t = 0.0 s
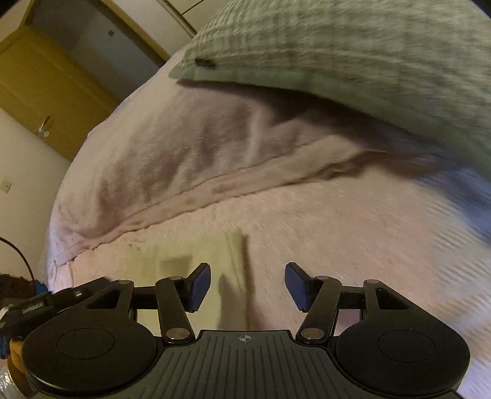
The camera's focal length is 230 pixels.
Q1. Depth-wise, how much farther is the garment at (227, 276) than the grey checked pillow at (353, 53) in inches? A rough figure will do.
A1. 4 inches

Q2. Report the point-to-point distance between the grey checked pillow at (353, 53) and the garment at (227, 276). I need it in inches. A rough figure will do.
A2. 8 inches

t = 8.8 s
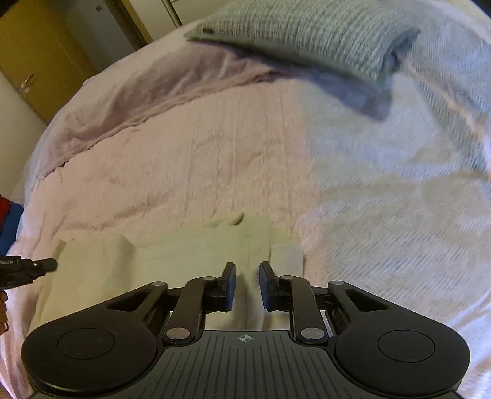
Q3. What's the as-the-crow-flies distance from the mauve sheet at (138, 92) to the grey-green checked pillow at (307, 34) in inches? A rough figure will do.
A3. 15 inches

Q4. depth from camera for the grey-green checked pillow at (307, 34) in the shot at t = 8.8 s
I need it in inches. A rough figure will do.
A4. 10 inches

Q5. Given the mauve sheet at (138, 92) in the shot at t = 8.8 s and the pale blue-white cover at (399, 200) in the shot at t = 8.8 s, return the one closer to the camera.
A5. The pale blue-white cover

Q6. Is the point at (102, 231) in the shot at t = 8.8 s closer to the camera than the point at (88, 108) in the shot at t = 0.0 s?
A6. Yes

